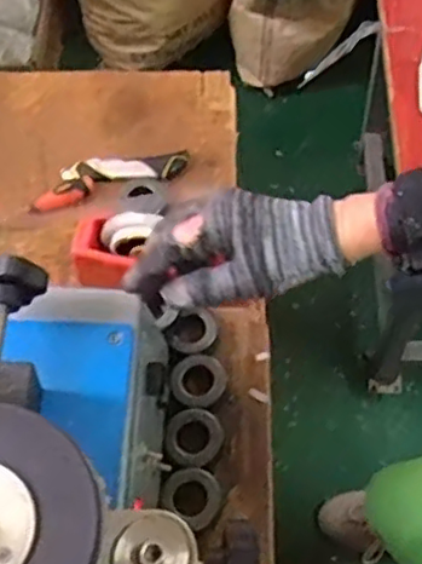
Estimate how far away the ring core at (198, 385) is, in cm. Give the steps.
Opposite edges: (169, 381), (227, 381)
Real size ≈ 6.6 cm
Apparent size = 227 − 169 = 58 px
Focal length ≈ 740 px
Depth = focal length × real size ÷ apparent size = 740 × 6.6 ÷ 58 = 84.2 cm
